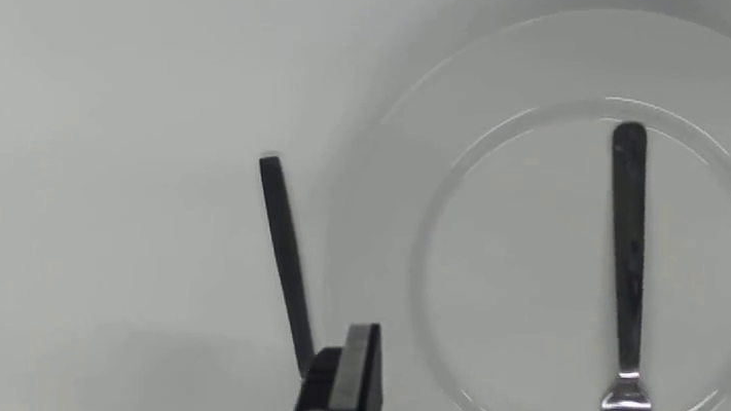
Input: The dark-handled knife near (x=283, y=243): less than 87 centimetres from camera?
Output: yes
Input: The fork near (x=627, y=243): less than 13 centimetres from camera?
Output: no
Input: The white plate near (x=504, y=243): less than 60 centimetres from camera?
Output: yes
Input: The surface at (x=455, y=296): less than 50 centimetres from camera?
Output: yes
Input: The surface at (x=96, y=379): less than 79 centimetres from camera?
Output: yes
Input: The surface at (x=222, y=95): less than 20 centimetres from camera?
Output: no
